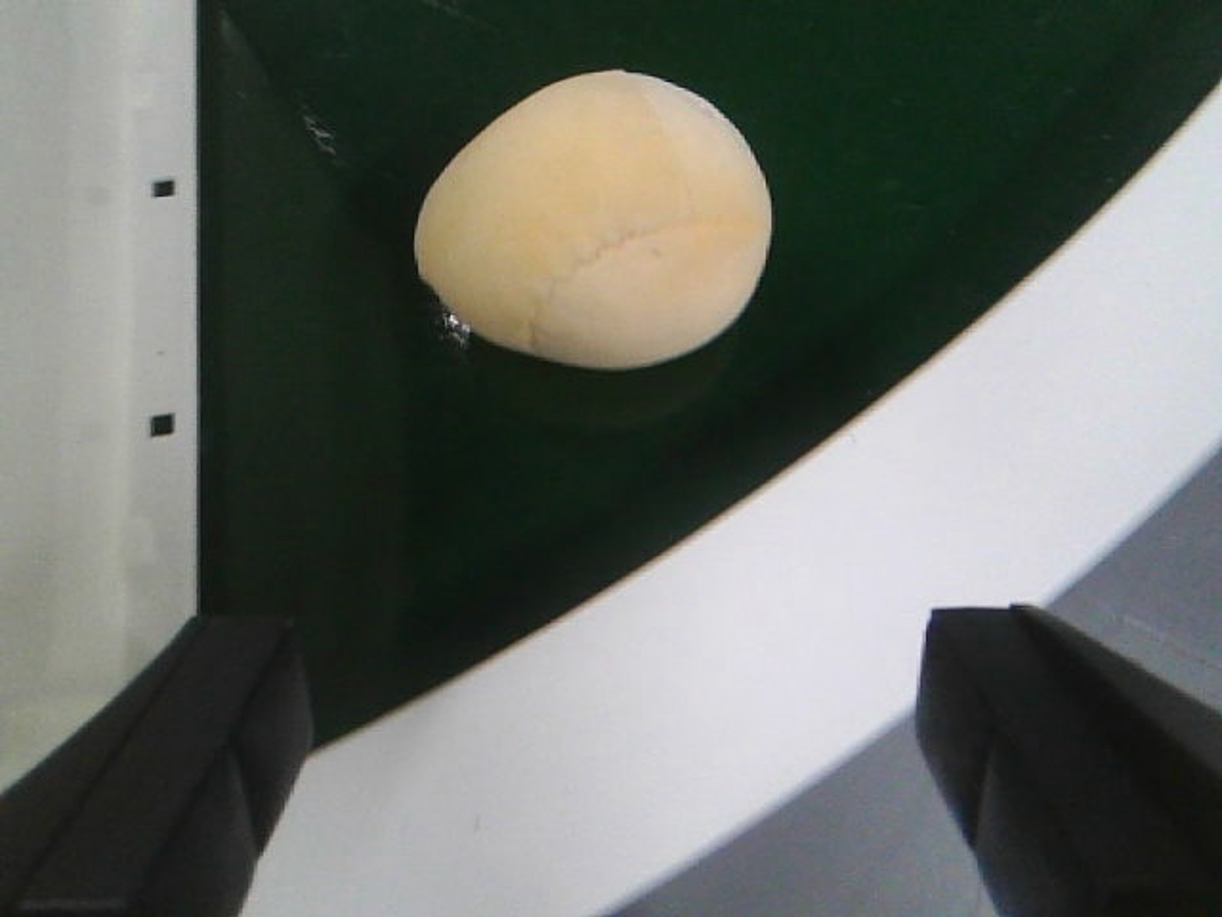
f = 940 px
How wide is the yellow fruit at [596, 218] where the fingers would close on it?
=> 9.1 centimeters
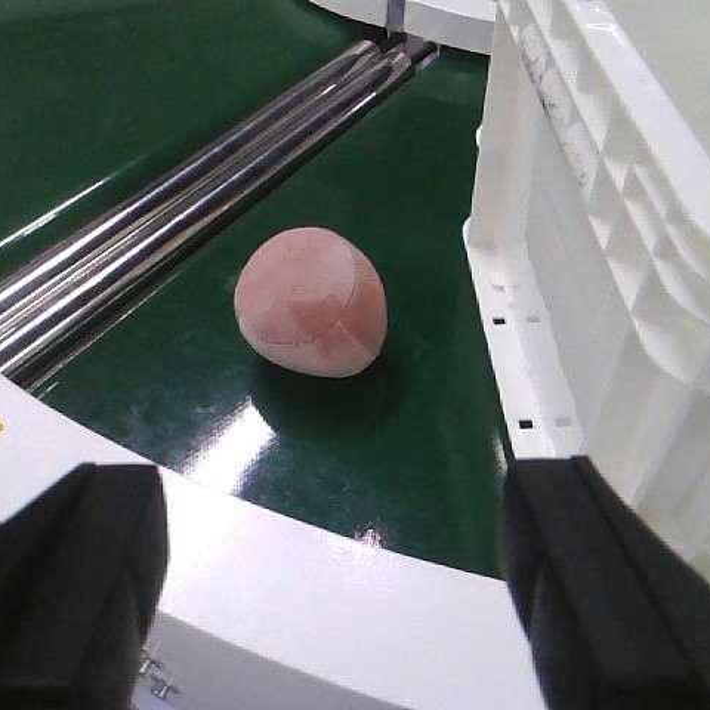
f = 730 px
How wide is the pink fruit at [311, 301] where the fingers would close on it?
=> 8.4 centimeters
